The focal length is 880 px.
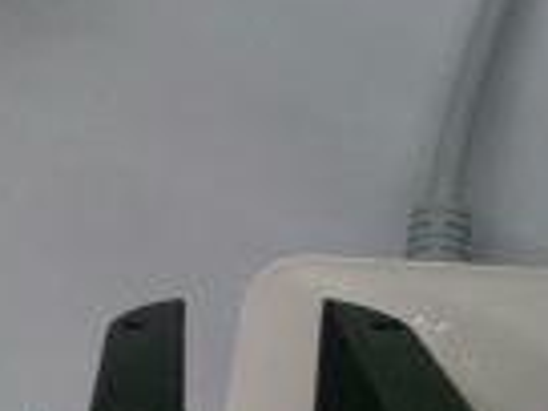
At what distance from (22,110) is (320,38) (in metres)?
0.079

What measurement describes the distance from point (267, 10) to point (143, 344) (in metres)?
0.155

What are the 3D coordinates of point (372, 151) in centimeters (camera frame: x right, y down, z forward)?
(2.2, -1.2, 21.0)

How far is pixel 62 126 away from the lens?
0.742 ft

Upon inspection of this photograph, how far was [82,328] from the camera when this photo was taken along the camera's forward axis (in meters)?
0.198

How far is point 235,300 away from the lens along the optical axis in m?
0.196

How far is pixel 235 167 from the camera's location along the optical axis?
213mm

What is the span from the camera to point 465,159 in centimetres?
19.8

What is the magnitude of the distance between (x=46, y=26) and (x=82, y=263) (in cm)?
7.5

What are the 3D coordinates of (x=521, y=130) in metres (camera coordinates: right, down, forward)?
(0.055, -0.016, 0.208)

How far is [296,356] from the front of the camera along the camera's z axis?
16.0cm

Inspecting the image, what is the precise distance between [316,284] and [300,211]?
4.1 cm

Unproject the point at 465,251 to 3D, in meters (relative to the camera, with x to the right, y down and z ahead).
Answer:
(0.037, 0.010, 0.180)

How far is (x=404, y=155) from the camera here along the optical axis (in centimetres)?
20.9

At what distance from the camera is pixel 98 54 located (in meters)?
0.235

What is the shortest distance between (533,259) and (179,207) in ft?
0.262

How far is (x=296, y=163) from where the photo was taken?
21.2 centimetres
